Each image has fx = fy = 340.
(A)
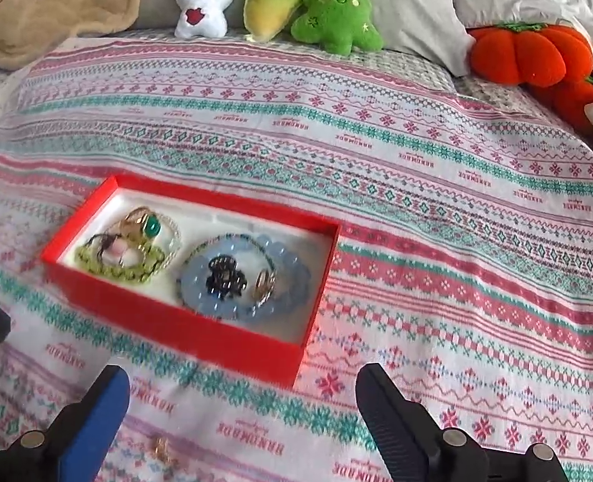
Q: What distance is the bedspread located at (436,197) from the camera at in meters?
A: 0.319
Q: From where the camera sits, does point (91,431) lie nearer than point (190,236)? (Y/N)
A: Y
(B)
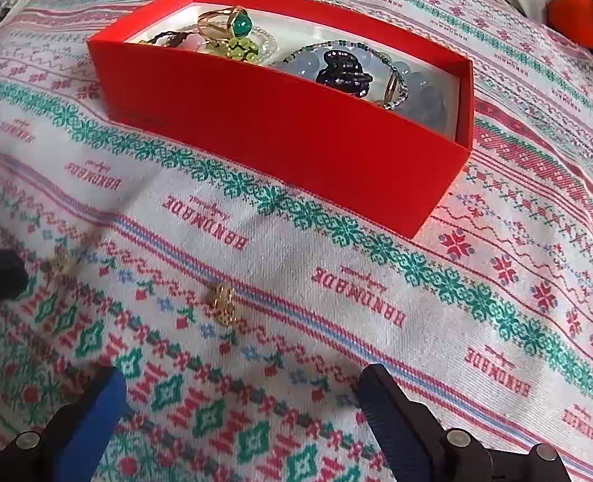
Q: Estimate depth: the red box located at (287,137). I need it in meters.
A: 0.133
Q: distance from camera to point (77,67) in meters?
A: 0.181
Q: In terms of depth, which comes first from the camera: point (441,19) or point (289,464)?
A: point (289,464)
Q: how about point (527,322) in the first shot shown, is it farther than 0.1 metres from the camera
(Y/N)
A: Y
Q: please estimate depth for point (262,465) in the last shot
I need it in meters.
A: 0.090
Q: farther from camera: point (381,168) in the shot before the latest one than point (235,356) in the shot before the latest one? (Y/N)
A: Y
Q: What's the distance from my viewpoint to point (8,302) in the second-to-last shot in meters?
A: 0.188
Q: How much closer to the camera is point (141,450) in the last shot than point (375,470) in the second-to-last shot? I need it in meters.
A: 0.070
